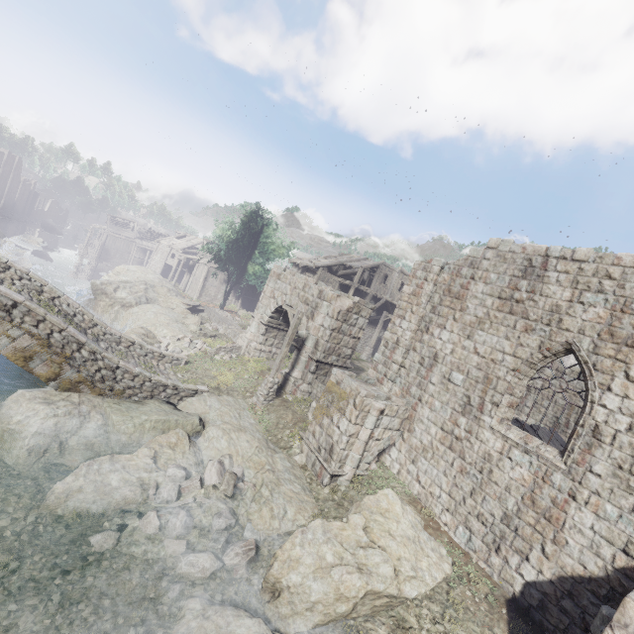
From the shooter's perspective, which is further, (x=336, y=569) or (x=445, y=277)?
(x=445, y=277)

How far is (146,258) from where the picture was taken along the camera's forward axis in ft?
209

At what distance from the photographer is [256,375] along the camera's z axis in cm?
1811

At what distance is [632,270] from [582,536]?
22.7ft

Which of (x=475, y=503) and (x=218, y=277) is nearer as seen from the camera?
(x=475, y=503)

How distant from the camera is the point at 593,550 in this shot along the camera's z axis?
7.62 m

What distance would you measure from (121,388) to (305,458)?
25.9ft

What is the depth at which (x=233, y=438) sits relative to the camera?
12328mm

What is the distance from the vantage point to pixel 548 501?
8.51 m

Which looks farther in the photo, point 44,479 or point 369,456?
point 369,456

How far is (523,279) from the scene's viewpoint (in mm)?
10508

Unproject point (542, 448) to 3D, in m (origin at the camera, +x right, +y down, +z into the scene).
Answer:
(6.40, 3.73, 9.01)

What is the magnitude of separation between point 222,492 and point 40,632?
4.51 m

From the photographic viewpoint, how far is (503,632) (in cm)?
765

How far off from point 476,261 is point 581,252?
3.12 m

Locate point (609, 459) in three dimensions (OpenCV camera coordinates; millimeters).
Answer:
(7250, 3521, 7852)

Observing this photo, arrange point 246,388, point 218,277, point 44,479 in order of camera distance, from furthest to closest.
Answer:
1. point 218,277
2. point 246,388
3. point 44,479

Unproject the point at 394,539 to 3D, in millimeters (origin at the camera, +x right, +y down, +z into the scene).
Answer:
(1886, 5393, 7688)

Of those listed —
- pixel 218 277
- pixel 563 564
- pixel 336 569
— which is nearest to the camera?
pixel 336 569

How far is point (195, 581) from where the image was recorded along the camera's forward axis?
7.46 meters

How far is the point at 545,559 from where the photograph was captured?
821cm

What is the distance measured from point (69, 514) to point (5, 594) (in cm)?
203

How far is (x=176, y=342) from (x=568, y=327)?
20.3m
